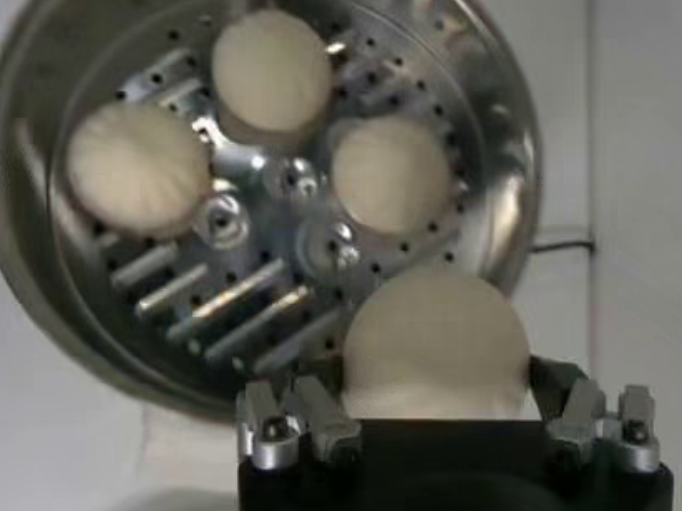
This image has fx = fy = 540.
1. Between pixel [525, 248] and pixel [468, 460], which is further from where the shot was taken?
Pixel [525, 248].
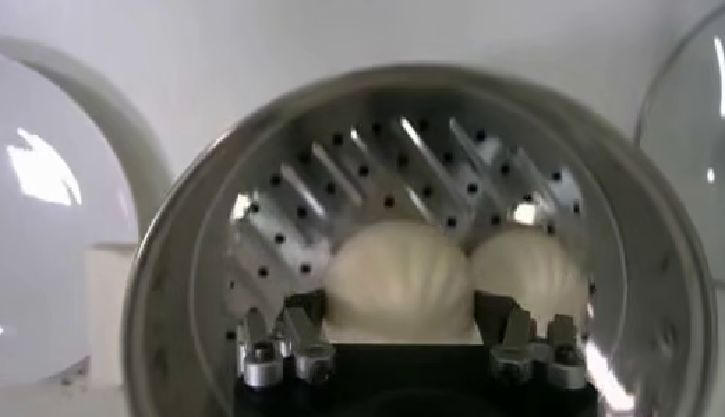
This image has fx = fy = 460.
2. Between pixel [722, 94] and the baozi at [400, 276], which is further from where the shot was taken?
Pixel [722, 94].
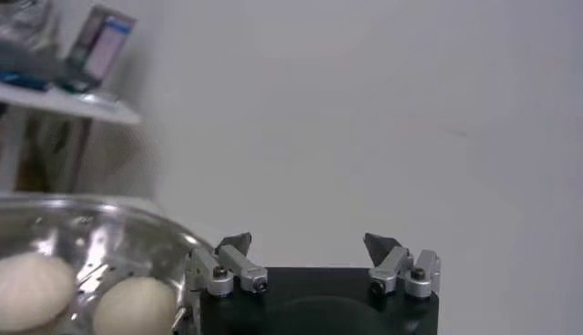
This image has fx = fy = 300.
3. Between the steamer at [109, 218] and pixel [424, 309], which is further from where the shot was taken?
The steamer at [109, 218].
